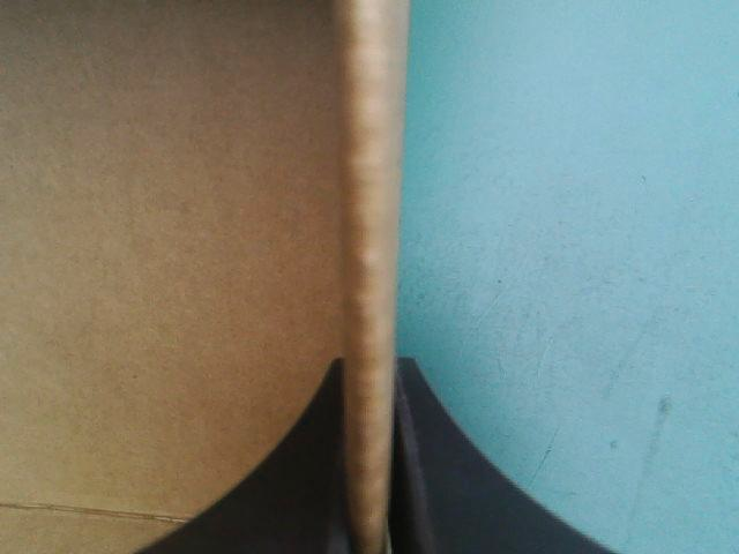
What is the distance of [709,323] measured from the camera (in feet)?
1.146

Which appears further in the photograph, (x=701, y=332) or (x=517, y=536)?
(x=701, y=332)

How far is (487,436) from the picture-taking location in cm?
35.1

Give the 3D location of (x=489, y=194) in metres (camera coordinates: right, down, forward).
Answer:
(0.084, -0.038, 0.395)

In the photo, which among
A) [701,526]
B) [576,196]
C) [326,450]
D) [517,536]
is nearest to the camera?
[517,536]

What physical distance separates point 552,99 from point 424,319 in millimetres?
181

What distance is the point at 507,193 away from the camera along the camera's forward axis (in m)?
0.393

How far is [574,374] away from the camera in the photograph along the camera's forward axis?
1.160 feet

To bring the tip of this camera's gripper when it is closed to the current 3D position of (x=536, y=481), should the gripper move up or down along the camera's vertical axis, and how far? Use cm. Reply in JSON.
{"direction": "down", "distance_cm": 10.5}

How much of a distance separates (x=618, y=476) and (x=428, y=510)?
314mm

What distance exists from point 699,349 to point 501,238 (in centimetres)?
13.4

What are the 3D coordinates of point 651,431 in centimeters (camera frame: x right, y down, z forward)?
(16.7, 10.6, 33.8)

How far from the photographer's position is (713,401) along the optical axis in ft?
1.106

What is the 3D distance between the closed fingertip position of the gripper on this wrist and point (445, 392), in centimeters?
25.2

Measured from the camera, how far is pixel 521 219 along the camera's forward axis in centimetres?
38.6

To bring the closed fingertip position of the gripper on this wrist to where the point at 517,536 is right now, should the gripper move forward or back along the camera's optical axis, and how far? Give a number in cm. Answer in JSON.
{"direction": "back", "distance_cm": 6.0}

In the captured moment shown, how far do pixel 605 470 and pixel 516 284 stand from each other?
0.120 meters

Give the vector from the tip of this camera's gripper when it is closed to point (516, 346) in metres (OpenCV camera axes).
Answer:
(0.094, 0.030, 0.241)

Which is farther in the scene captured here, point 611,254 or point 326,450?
point 611,254

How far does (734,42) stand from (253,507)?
45.5 cm

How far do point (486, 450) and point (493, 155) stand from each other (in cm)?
19.7

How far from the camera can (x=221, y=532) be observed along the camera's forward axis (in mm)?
63

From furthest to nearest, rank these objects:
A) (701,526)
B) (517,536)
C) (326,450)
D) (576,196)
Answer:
(576,196), (701,526), (326,450), (517,536)

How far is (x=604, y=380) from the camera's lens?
0.350 m

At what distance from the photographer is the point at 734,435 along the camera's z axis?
330 mm

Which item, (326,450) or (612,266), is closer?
(326,450)

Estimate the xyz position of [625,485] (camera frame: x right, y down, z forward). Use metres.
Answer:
(0.149, 0.136, 0.332)
